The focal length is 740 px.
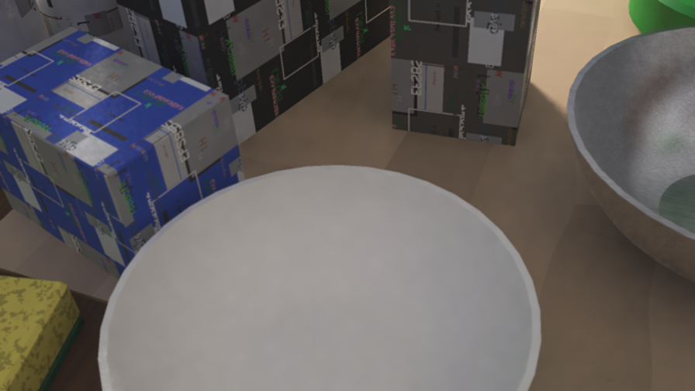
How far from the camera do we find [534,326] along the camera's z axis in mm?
263

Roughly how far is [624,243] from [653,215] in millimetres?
75

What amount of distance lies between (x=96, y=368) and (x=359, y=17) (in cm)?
26.5

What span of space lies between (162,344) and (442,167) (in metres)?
0.178

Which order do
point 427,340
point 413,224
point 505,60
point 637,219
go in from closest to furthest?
point 637,219 → point 427,340 → point 413,224 → point 505,60

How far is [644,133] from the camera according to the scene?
1.246ft

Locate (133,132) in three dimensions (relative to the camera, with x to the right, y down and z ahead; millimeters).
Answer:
(-89, -26, 305)

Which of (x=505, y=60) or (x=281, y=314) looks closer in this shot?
(x=281, y=314)

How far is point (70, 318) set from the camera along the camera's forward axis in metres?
0.320

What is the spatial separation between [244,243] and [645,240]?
0.170 m

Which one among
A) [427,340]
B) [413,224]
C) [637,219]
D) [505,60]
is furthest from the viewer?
[505,60]

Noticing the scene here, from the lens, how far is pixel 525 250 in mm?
348

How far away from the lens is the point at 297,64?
433mm

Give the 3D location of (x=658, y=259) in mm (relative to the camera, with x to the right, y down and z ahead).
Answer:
(127, 26, 302)

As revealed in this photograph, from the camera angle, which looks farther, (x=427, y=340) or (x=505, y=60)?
(x=505, y=60)

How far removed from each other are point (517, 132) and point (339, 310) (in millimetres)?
155

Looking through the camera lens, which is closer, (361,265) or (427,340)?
(427,340)

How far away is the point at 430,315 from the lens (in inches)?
12.33

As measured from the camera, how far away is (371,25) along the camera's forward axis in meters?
0.477

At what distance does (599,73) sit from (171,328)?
23.4 centimetres

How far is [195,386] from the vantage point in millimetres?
291

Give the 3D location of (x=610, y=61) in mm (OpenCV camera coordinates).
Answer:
(130, -66, 364)

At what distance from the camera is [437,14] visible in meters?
0.366
